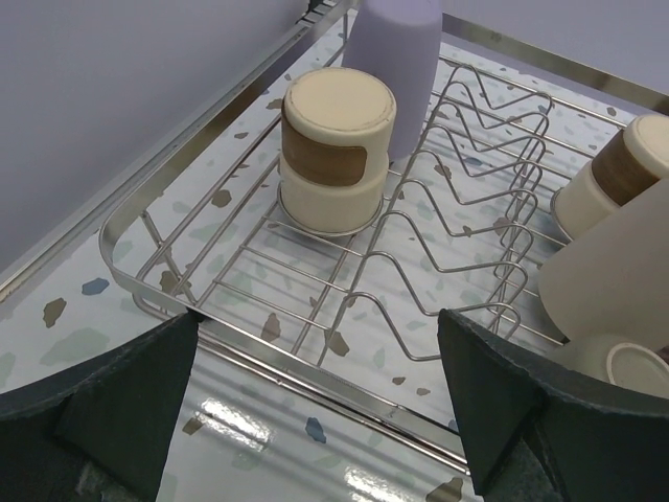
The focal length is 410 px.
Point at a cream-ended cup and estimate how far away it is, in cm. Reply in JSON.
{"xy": [338, 114], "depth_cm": 20.3}
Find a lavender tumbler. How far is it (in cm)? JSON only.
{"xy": [395, 33], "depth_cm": 24.6}
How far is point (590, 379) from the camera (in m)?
0.087
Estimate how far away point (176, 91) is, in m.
0.382
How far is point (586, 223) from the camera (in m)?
0.283
